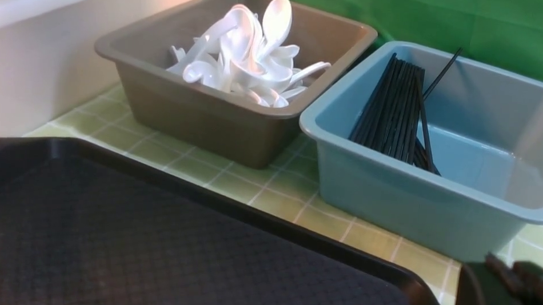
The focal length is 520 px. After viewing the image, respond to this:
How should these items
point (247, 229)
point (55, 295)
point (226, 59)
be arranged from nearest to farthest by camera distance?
point (55, 295)
point (247, 229)
point (226, 59)

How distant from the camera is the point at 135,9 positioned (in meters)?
0.574

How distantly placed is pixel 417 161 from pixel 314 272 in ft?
0.554

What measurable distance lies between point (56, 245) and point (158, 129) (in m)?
0.178

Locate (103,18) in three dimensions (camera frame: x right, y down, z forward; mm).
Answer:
(-169, -135, 535)

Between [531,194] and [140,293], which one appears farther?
[531,194]

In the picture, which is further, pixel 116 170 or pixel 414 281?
pixel 116 170

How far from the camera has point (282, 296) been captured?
0.379m

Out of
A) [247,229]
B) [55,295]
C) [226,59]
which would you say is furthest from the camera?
[226,59]

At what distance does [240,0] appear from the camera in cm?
69.3

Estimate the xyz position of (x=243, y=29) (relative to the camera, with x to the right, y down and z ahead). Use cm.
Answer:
(-3.0, -13.3, 56.3)

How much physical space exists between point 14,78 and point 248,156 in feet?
0.707

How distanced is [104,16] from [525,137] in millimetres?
474

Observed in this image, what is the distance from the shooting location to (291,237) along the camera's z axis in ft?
1.401

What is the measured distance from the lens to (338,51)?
66.1cm

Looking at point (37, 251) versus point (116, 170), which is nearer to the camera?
point (37, 251)

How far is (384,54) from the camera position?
576 mm

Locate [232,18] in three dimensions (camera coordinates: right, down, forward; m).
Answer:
(-0.042, -0.145, 0.565)

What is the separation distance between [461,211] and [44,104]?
39.6 cm

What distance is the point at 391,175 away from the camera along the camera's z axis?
415 mm

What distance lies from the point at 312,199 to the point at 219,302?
152mm

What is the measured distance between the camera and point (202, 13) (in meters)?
0.634

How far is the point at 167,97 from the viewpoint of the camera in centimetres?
49.6
